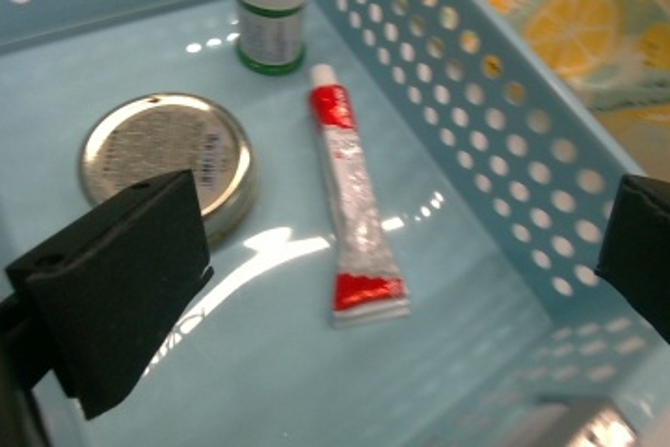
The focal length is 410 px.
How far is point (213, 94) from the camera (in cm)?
21.4
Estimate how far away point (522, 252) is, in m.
0.193
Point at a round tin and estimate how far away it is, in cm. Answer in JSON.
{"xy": [168, 133], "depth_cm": 17.3}
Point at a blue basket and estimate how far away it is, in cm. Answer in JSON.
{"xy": [497, 164], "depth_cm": 18.3}
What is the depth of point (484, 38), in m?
0.161
